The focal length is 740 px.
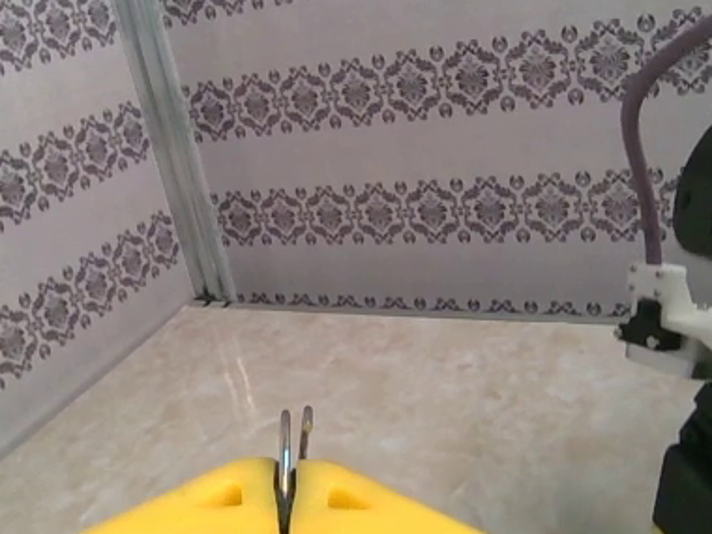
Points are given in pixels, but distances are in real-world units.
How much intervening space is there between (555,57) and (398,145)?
17.4cm

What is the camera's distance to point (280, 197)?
0.84 m

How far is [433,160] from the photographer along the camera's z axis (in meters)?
0.75

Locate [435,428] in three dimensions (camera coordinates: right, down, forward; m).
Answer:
(0.057, 0.118, 0.559)

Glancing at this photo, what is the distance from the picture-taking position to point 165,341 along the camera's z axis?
0.77m

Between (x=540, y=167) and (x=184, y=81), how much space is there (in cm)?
40.2

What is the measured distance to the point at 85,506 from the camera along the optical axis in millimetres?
538

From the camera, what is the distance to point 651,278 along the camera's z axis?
0.36 m

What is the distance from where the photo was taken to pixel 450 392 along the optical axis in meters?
0.60

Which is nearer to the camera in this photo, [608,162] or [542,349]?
[542,349]

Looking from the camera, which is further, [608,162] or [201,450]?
[608,162]

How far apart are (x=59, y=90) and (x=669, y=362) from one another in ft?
2.00

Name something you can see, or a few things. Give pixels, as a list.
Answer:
- keyring [293,448]

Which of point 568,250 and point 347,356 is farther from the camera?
point 568,250

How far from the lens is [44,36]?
2.273 feet

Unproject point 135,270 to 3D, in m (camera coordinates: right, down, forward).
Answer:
(-0.249, 0.004, 0.815)

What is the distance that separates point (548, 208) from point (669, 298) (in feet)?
1.24

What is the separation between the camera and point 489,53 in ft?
2.22
